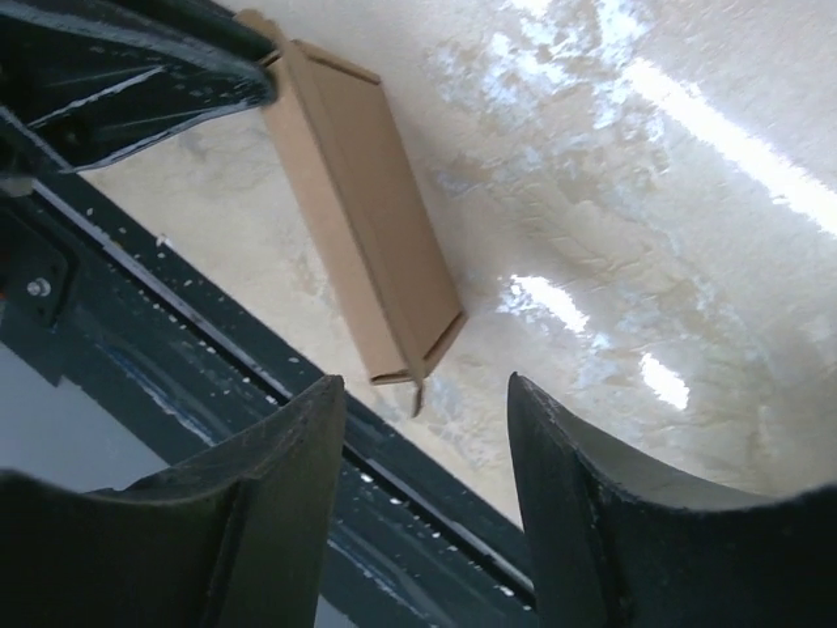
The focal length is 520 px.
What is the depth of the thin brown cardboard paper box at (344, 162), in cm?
20.8
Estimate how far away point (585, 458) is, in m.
0.08
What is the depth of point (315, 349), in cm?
32.0
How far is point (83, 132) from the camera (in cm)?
18.2
